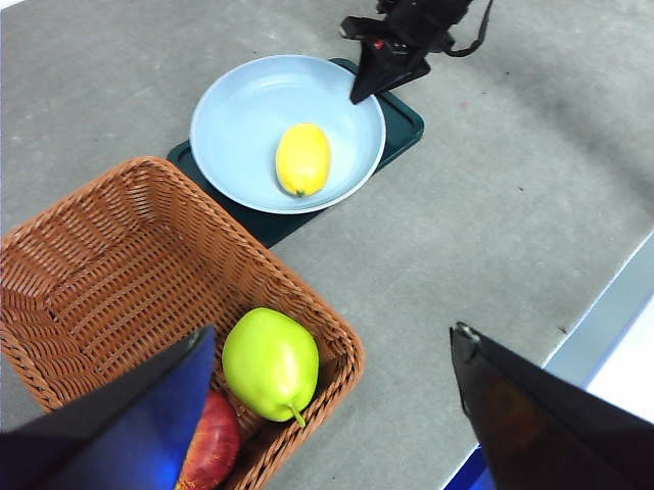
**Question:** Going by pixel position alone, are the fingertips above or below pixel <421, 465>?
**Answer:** In the photo, the fingertips are above pixel <421, 465>.

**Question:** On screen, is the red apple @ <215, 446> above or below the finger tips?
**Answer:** The red apple @ <215, 446> appears below the finger tips in the image.

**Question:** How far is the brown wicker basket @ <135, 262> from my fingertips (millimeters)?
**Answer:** Looks like 366 millimeters.

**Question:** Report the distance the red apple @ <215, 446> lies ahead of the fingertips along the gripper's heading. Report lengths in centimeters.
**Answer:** About 14.1 centimeters.

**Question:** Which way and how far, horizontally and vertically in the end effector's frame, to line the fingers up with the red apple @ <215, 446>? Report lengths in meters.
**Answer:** To center the red apple @ <215, 446> on the tool axis, the gripper moves 0.083 meters left and 0.174 meters down.

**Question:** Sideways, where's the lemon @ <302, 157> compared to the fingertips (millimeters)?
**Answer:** Best guess: 32 millimeters left.

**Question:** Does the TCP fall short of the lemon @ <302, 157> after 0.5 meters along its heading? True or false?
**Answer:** False.

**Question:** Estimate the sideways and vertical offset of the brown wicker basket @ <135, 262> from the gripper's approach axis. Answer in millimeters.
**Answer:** Move the gripper 190 millimeters left and 99 millimeters down.

